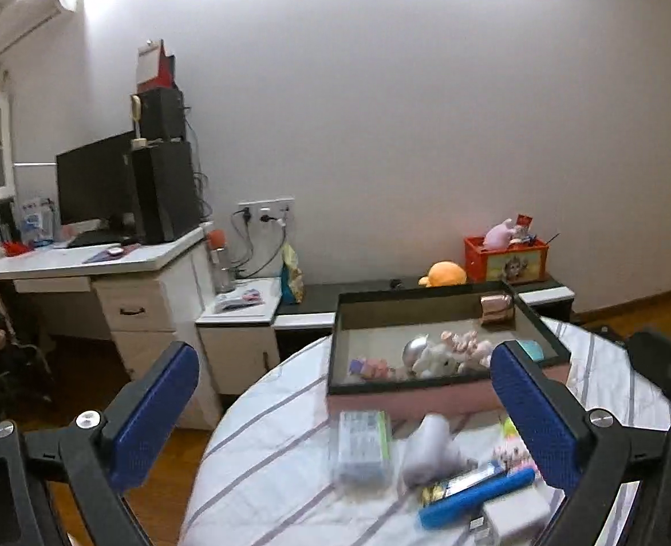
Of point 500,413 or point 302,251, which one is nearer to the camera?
point 500,413

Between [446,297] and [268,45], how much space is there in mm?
1278

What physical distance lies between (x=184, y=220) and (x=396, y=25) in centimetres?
117.8

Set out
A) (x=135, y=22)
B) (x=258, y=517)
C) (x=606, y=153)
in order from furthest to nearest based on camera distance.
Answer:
(x=606, y=153) → (x=135, y=22) → (x=258, y=517)

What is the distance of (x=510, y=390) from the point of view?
3.60 inches

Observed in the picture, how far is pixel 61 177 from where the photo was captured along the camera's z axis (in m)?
1.28

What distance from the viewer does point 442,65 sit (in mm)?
1229

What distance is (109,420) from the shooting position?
67 millimetres

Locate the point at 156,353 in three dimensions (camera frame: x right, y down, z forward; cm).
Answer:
(-63.3, 29.7, 111.6)

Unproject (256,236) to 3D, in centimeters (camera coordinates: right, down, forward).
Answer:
(-34.3, -15.5, 149.3)

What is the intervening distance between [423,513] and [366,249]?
1.32 meters

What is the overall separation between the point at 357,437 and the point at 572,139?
5.452ft

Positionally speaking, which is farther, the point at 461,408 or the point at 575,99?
the point at 575,99

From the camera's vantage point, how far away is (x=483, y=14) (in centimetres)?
113.0

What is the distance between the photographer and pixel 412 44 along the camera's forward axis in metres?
1.21

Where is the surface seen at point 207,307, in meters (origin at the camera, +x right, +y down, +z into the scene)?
(-0.504, 0.142, 1.330)

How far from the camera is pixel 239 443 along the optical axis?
33.9cm

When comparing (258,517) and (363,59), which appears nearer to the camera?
(258,517)

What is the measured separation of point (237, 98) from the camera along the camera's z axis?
51.50 inches

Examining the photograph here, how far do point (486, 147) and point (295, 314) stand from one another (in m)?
1.05

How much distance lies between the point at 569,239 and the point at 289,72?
1.51 metres

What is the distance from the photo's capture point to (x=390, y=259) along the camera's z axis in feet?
4.99

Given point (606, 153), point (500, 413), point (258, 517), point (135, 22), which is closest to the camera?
point (258, 517)
